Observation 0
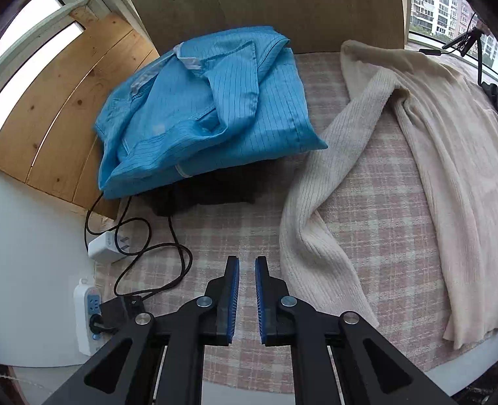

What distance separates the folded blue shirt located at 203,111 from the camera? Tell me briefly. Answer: 170 millimeters.
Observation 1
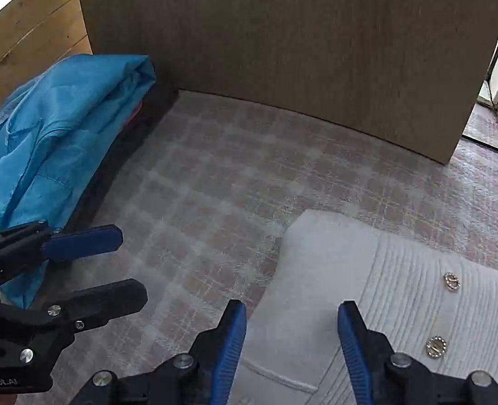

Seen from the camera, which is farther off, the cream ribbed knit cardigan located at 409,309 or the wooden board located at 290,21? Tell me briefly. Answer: The wooden board is the more distant one.
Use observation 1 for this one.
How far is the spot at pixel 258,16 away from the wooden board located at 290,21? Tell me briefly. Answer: Close to 29 millimeters.
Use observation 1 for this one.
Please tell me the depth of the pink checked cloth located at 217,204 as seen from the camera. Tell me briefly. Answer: I'd say 237 millimeters.
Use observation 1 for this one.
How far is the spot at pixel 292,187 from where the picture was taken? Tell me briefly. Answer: Around 227 millimeters.
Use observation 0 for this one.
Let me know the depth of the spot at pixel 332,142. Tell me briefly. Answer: Its depth is about 212 millimeters.
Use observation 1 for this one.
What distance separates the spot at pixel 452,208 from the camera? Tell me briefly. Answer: 187 millimeters from the camera.
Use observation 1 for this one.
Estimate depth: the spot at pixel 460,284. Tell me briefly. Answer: Looks like 133 millimeters.
